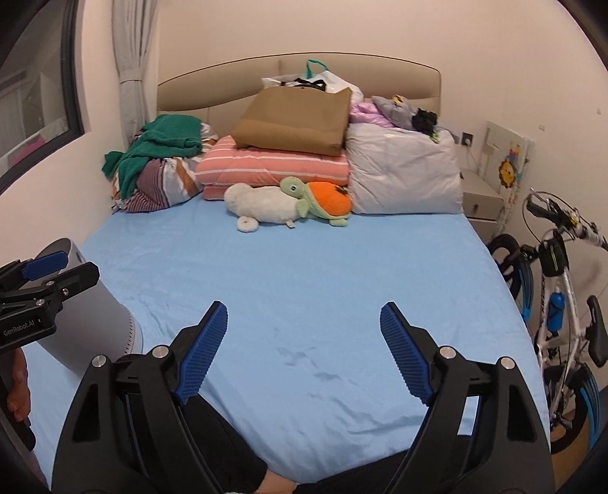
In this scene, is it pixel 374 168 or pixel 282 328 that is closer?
pixel 282 328

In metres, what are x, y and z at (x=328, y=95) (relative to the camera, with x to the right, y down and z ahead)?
(0.105, -0.616, 0.821)

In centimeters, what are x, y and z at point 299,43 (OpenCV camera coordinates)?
(-2.2, -108.6, 91.8)

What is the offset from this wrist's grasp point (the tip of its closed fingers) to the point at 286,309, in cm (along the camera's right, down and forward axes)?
(-3.9, 11.4, 40.0)

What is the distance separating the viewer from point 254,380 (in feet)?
1.290

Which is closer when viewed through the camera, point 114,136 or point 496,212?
point 114,136

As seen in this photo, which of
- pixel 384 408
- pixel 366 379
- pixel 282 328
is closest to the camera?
pixel 384 408

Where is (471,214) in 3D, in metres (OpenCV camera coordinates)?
(0.970, -0.176, 1.095)

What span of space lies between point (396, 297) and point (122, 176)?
121.0 cm

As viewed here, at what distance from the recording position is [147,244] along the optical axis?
0.741 m

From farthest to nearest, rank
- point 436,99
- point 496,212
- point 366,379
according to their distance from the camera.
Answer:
point 496,212, point 436,99, point 366,379

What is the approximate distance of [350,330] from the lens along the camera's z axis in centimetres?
48.1

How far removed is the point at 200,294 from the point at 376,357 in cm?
45.2

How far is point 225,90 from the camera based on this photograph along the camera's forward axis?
1.073 m

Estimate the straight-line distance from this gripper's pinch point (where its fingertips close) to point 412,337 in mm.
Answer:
62

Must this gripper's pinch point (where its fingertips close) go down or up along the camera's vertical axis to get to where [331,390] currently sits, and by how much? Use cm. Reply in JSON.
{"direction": "down", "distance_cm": 23.7}

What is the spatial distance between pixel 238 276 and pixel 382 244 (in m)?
0.433

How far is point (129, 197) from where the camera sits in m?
0.884

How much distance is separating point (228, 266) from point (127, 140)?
1.123 meters

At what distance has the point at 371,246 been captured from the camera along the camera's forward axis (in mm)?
692

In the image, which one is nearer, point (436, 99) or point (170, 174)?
point (170, 174)

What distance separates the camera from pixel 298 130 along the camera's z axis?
0.760 meters

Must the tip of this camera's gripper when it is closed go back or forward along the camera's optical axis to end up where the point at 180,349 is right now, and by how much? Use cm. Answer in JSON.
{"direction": "back", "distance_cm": 5.0}

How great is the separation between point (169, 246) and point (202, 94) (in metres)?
0.975

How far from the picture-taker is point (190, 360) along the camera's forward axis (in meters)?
0.076

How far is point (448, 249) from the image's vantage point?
26.15 inches

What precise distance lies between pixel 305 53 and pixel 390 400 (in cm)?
143.9
